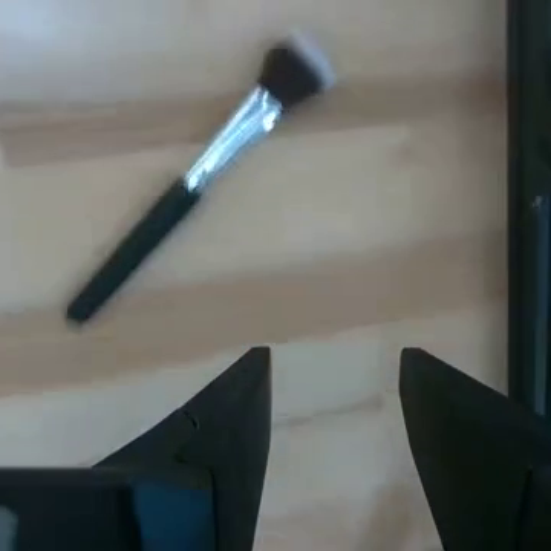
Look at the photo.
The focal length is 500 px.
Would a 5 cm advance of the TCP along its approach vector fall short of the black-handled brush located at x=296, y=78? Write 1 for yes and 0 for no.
1
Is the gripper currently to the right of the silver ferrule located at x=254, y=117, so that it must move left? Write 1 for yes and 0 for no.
1
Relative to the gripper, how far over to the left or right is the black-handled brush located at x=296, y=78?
0.8 cm to the left
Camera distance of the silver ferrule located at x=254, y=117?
19.5 cm
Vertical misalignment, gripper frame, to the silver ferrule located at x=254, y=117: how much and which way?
4.6 cm up
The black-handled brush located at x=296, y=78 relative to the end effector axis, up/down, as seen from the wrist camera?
6.0 cm up
